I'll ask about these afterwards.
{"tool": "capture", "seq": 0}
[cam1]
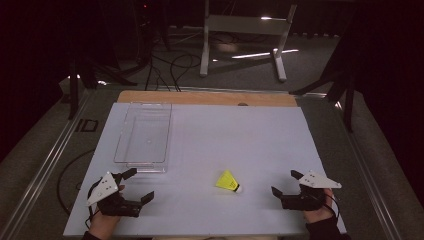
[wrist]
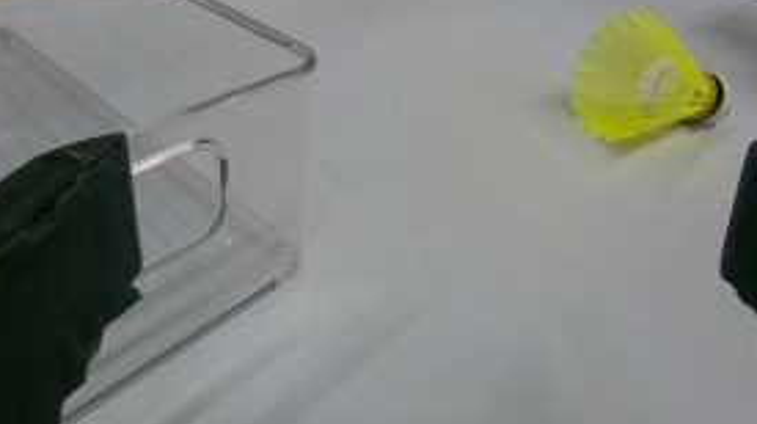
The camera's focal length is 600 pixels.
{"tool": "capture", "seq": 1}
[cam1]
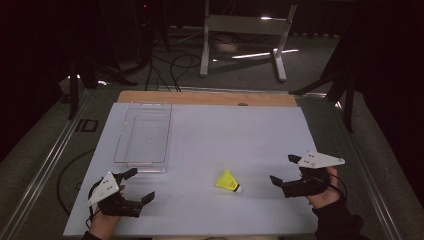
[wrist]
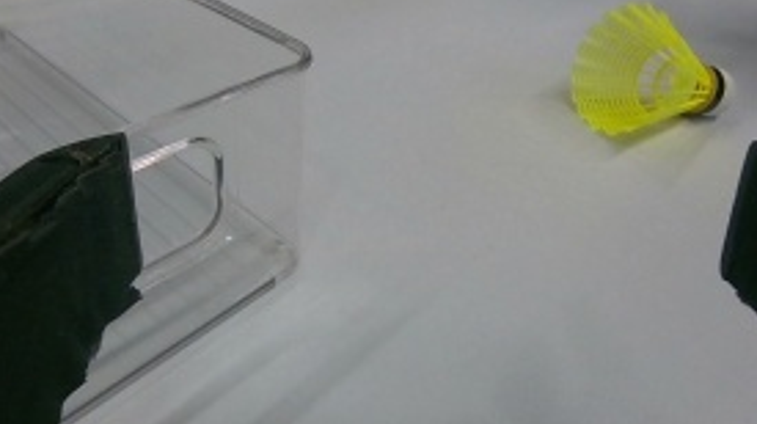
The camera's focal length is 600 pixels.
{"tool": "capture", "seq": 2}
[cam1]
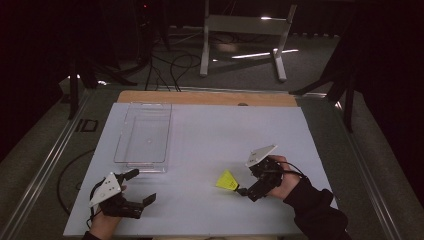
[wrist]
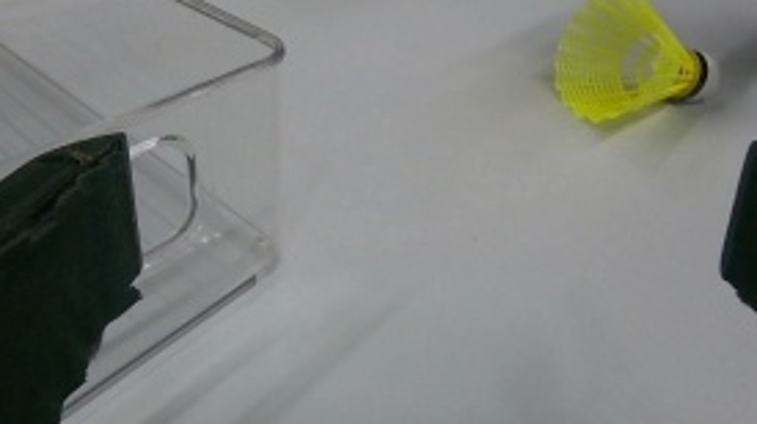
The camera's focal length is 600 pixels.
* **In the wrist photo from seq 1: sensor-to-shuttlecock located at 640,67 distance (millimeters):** 293
